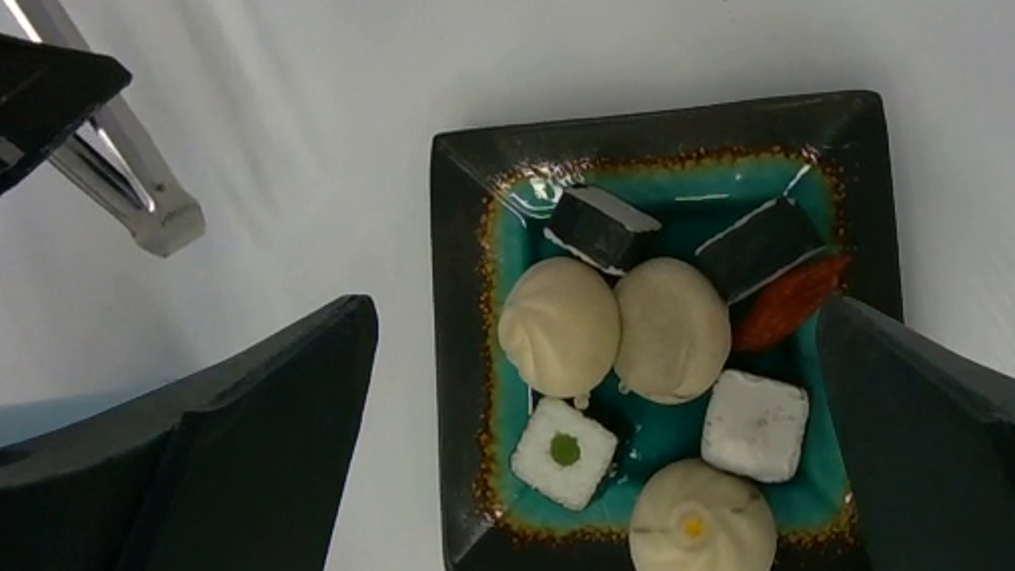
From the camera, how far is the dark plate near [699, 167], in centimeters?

I'd say 34.7 centimeters.

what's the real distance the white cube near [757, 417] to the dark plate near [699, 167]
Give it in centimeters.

Just about 10.9 centimeters.

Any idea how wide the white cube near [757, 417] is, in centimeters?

Just about 3.8 centimeters.

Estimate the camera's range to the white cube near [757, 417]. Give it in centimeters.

31.5 centimeters.

